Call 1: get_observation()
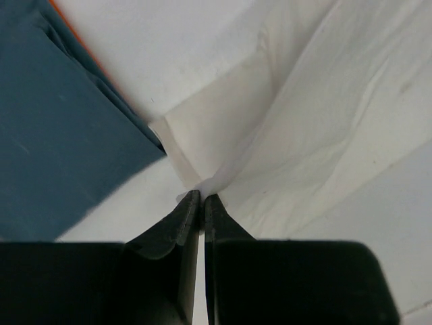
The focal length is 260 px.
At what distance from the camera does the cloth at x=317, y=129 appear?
315 mm
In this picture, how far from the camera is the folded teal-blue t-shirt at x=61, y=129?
288 mm
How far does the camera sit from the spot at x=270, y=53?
296 mm
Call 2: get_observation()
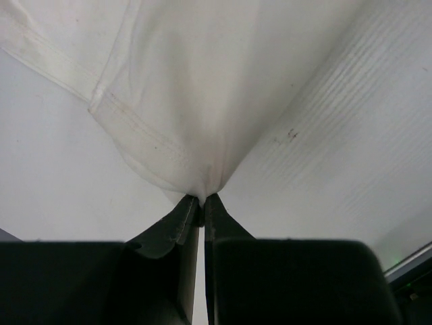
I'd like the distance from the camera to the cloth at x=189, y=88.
176 mm
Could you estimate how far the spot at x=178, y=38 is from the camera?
162 mm
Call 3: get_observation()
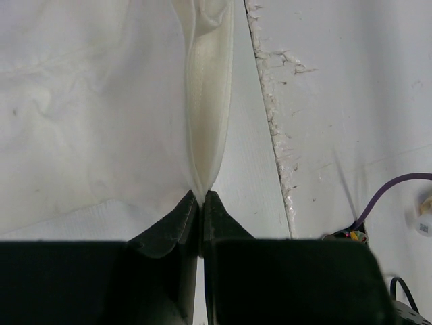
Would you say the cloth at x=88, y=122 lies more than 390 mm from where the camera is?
no
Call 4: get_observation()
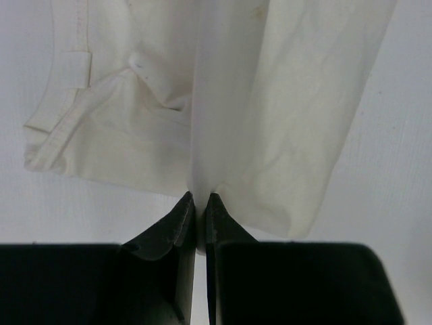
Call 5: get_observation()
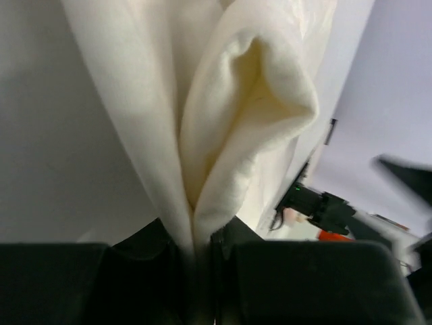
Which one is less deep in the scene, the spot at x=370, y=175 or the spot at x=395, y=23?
the spot at x=395, y=23
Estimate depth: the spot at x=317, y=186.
987 mm
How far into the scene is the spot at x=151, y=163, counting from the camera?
90 mm
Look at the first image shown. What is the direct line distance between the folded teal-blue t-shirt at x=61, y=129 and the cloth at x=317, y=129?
293 mm
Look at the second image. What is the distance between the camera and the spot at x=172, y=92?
180 mm
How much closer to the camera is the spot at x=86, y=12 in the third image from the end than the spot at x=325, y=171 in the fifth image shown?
670 mm
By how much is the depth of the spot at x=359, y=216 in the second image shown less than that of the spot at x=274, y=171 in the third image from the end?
130 mm
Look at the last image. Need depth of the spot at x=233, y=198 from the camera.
87 mm
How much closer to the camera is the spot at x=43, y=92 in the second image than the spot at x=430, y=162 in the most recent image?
501 mm
